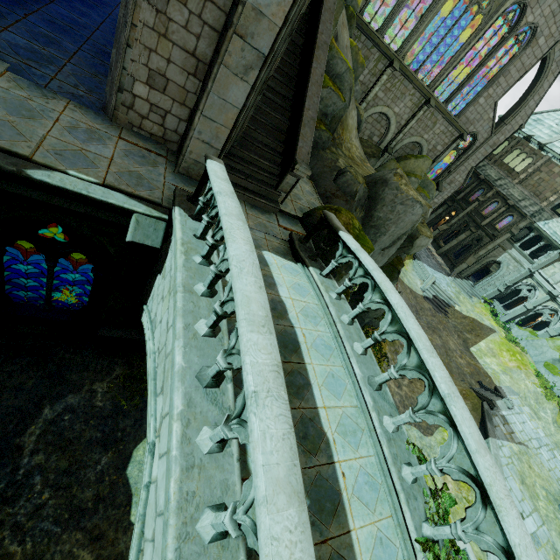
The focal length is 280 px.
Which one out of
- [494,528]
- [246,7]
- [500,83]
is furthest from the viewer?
[500,83]

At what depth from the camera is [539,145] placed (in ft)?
101

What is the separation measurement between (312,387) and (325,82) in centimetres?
1230

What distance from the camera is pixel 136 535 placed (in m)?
3.31

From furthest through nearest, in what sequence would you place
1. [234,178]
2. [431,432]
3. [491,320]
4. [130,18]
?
[491,320]
[431,432]
[234,178]
[130,18]

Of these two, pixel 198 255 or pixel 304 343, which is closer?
pixel 198 255

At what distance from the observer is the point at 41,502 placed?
6.72 metres

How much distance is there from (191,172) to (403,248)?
1139cm

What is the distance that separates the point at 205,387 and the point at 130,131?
6654 millimetres

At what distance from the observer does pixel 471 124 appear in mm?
25641

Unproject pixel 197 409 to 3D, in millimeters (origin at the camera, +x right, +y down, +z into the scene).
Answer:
(-901, 1416, 3051)

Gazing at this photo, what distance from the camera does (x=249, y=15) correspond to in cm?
494

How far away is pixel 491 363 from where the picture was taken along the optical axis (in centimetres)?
2455

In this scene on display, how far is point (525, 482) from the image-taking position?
15906 mm

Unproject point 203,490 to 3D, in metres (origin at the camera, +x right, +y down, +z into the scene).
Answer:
(-0.72, 1.99, 2.65)

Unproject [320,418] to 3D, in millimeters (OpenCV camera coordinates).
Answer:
(618, 2105, 4250)

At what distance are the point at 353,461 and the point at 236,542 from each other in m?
2.15

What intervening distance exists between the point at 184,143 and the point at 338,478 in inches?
289

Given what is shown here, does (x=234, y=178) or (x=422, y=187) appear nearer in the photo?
(x=234, y=178)

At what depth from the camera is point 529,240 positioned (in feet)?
110

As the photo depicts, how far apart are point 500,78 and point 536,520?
30.4 meters

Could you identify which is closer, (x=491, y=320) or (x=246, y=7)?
(x=246, y=7)

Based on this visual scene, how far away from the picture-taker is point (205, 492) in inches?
104
